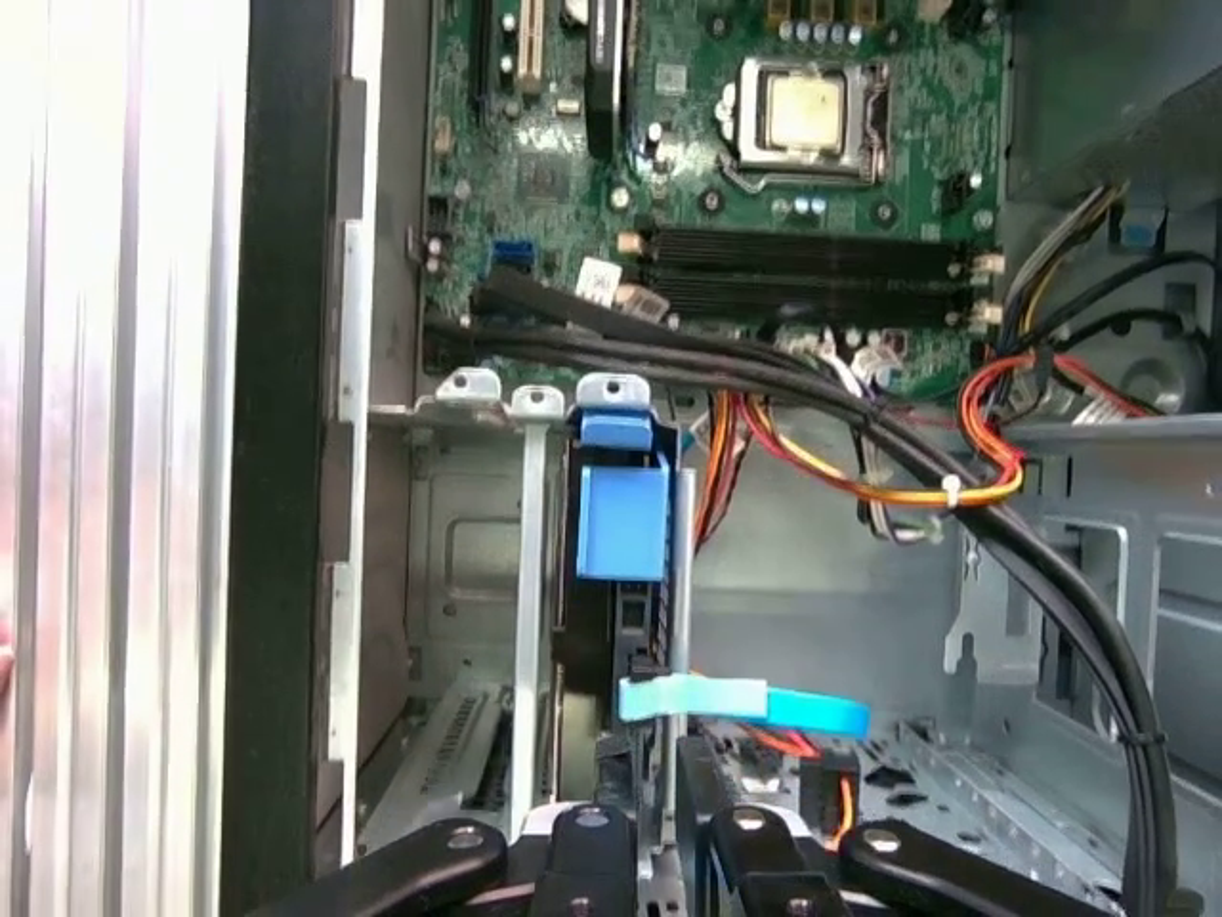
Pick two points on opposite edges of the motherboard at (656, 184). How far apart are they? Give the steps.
Actual span ≈ 24.4 cm
Edge pixels: (428, 173), (997, 201)
Span in the image = √((997 - 428)² + (201 - 173)²) = 570 px
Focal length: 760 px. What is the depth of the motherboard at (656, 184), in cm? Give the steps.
Distance = focal length × actual span / span in the image = 760 × 24.4 / 570 = 32.5 cm
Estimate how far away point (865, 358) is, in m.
0.311
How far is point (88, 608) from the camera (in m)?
0.329
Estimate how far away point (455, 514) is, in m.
0.330
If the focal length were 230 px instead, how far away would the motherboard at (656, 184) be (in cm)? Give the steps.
Distance = focal length × actual span / span in the image = 230 × 24.4 / 570 = 9.8 cm
